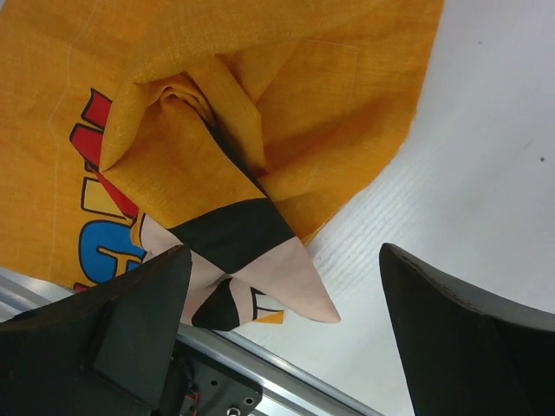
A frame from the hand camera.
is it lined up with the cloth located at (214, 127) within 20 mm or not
No

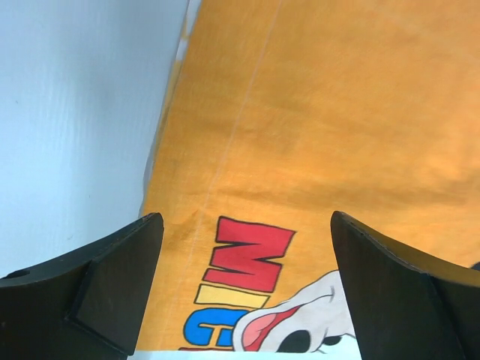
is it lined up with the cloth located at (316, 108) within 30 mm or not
No

